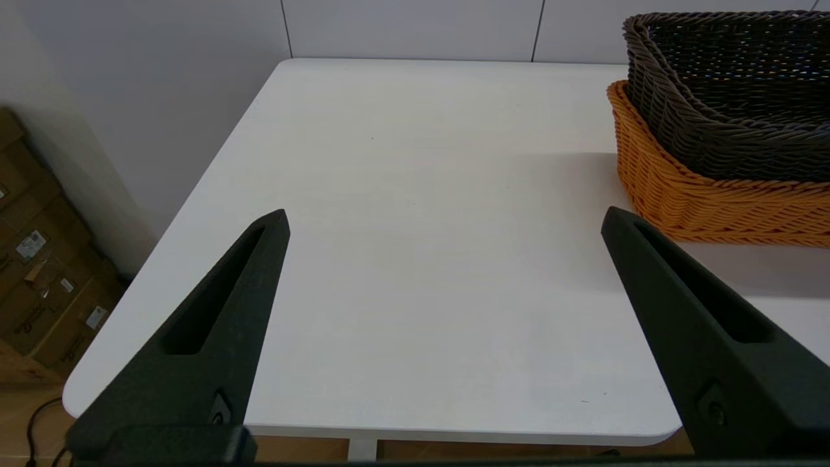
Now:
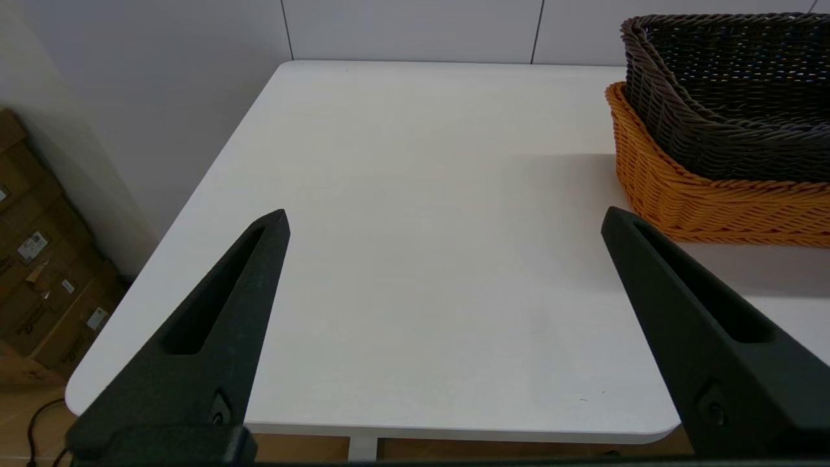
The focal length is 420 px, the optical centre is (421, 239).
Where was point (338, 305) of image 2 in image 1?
[338, 306]
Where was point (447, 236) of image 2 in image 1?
[447, 236]
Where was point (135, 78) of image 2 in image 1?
[134, 76]
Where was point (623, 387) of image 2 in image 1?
[624, 388]
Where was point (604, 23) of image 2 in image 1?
[605, 21]
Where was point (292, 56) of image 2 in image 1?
[291, 53]
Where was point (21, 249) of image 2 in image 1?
[19, 248]
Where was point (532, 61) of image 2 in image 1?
[532, 59]
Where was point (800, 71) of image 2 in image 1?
[803, 70]
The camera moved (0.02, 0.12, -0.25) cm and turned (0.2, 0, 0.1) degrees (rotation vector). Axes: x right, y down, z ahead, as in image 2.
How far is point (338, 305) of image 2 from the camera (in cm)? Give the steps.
Same point in image 1: (338, 306)
Lens distortion: small
Without the rotation = (338, 306) rotated by (-0.2, 0, -0.1) degrees = (338, 308)
Parallax in y = 308 − 305 = 3 px, too small to triangulate
Estimated depth ≈ 34.0 cm
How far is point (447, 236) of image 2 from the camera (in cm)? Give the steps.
Same point in image 1: (447, 236)
Lens distortion: small
Without the rotation = (447, 236) rotated by (-0.2, 0, -0.1) degrees = (447, 237)
Parallax in y = 237 − 236 = 1 px, too small to triangulate
Estimated depth ≈ 40.0 cm
